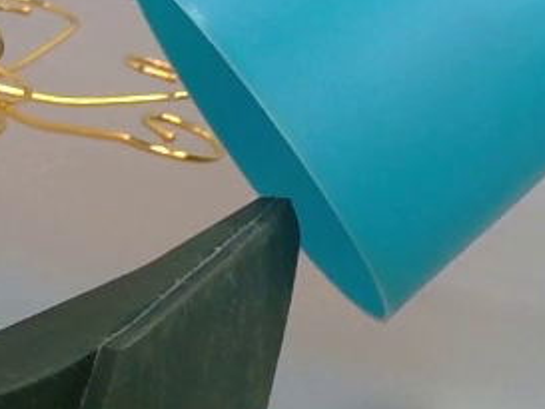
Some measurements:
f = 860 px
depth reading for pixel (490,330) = 863 mm
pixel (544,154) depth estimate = 153 mm
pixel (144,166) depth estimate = 836 mm
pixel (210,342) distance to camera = 116 mm
